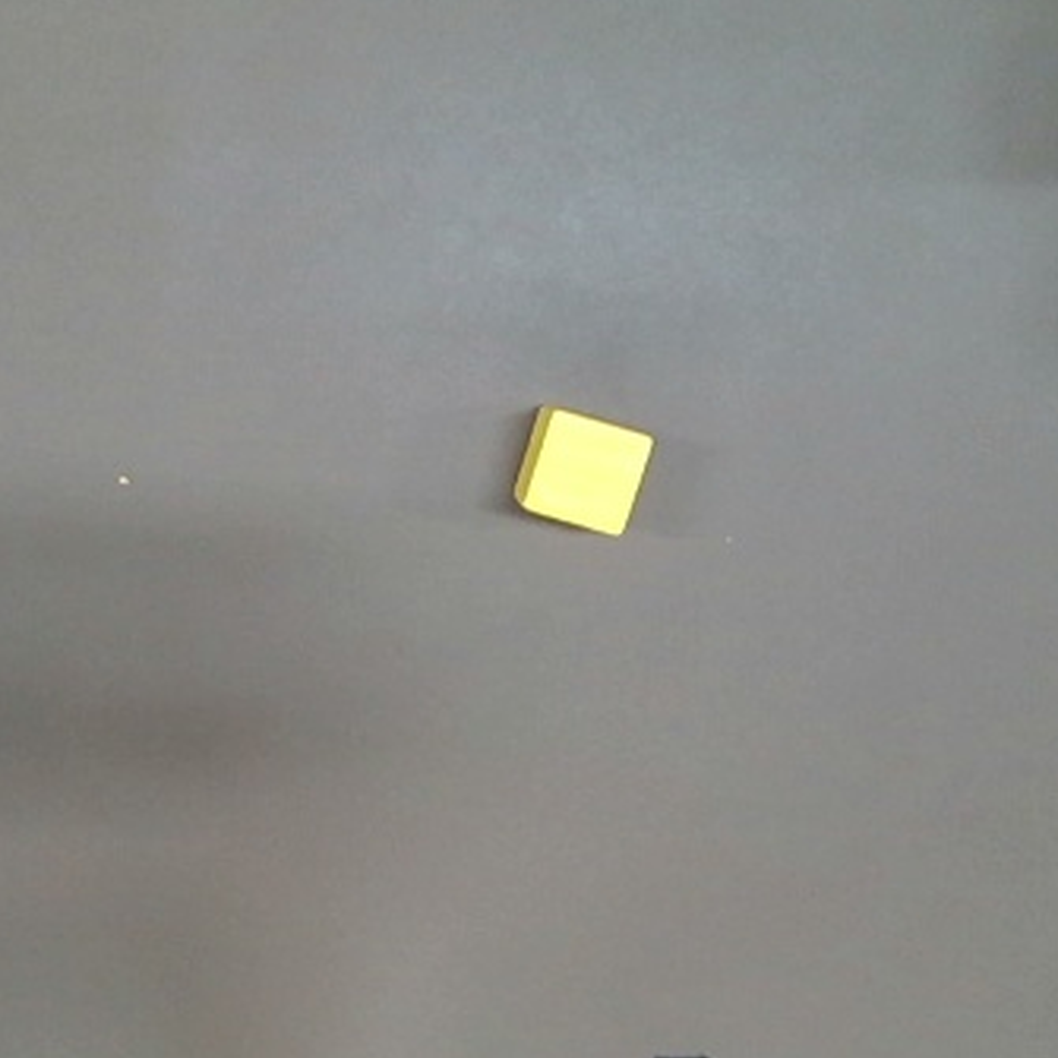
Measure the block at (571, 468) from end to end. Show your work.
True span ~ 5.8 cm
Endpoints: (521, 453), (639, 490)
Span in pixels = sqrt((639 - 521)**2 + (490 - 453)**2) = 124 px
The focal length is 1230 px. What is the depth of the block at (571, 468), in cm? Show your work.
Distance = focal length * true span / span in pixels = 1230 * 5.8 / 124 = 57.5 cm
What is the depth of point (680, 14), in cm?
57.4
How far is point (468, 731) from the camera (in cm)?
65.8
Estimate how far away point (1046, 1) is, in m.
0.57
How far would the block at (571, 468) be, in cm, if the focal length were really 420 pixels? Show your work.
Distance = focal length * true span / span in pixels = 420 * 5.8 / 124 = 19.6 cm
